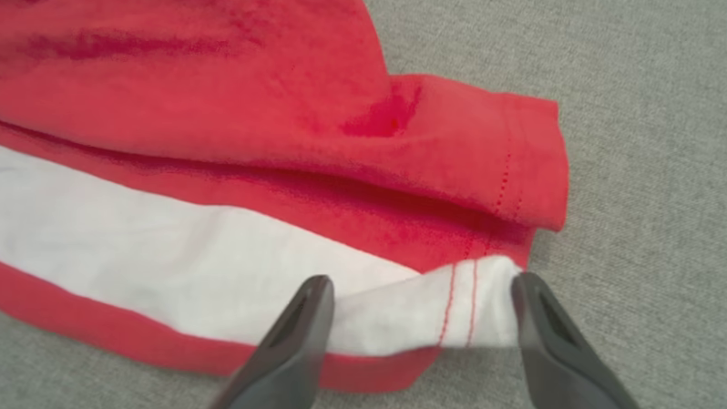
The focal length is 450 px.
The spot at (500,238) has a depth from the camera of 13.1 cm.
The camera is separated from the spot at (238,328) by 11.8 cm.
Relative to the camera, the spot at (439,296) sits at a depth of 10.4 cm.
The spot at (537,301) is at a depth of 9.0 cm.
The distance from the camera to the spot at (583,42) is 19.1 cm.
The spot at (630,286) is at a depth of 12.9 cm.
